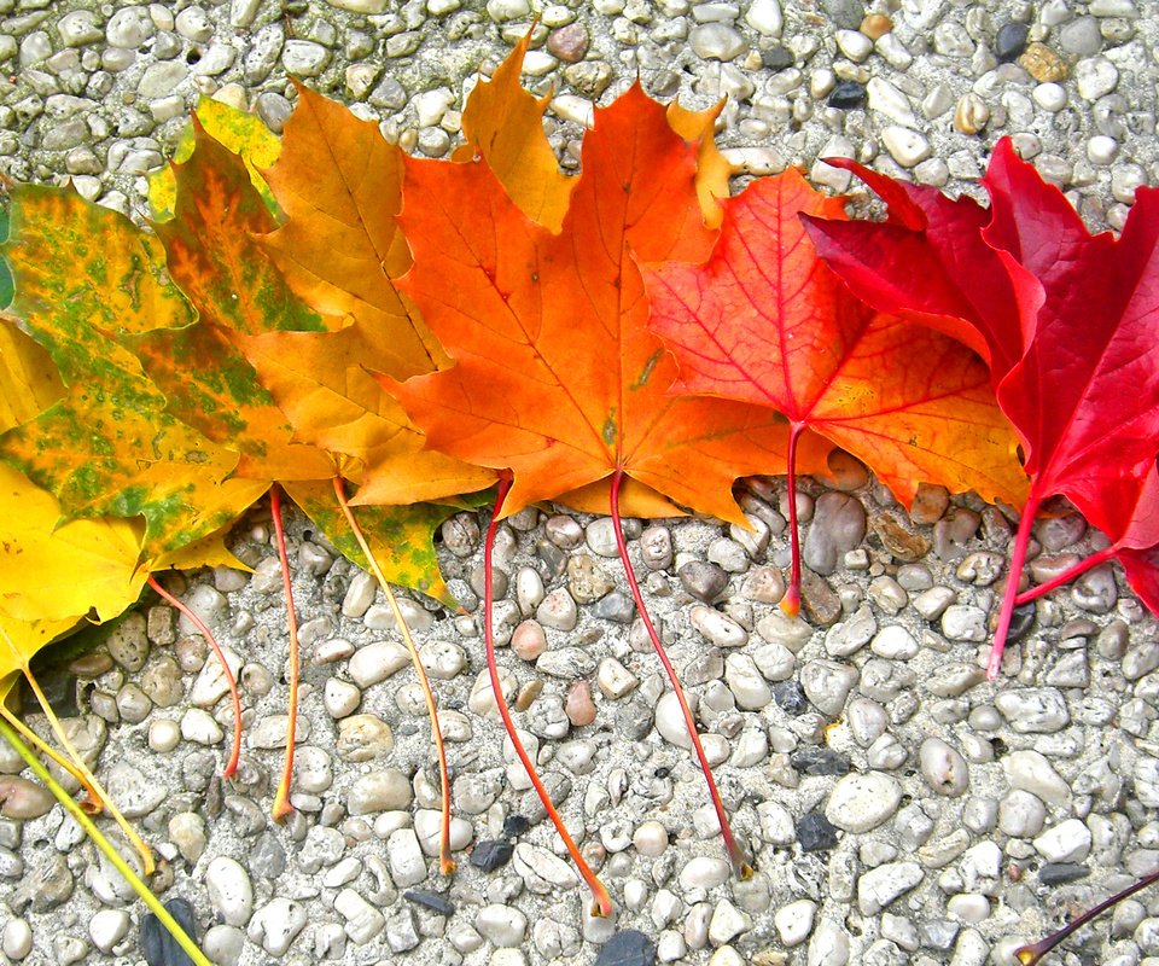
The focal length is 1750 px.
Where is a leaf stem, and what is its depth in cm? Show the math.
Pixel: (505, 710)
Endpoints: (501, 475), (592, 913)
Size in pixels = √((592 - 501)² + (913 - 475)²) = 447 px
True size ≈ 10.6 cm
Depth = focal length × true size / size in pixels = 1750 × 10.6 / 447 = 41.5 cm
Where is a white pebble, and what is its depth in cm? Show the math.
Pixel: (862, 801)
Endpoints: (825, 815), (901, 786)
Size in pixels = √((901 - 825)² + (815 - 786)²) = 81 px
True size ≈ 1.9 cm
Depth = focal length × true size / size in pixels = 1750 × 1.9 / 81 = 41.0 cm
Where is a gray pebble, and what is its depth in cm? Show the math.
Pixel: (833, 531)
Endpoints: (815, 570), (850, 495)
Size in pixels = √((850 - 815)² + (570 - 495)²) = 83 px
True size ≈ 2.1 cm
Depth = focal length × true size / size in pixels = 1750 × 2.1 / 83 = 44.3 cm
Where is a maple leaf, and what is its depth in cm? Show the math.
Pixel: (574, 350)
Endpoints: (598, 115), (737, 870)
Size in pixels = √((737 - 598)² + (870 - 115)²) = 768 px
True size ≈ 18.3 cm
Depth = focal length × true size / size in pixels = 1750 × 18.3 / 768 = 41.7 cm
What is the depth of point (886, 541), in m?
0.44
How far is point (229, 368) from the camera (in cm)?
42.3
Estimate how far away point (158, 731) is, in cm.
43.6
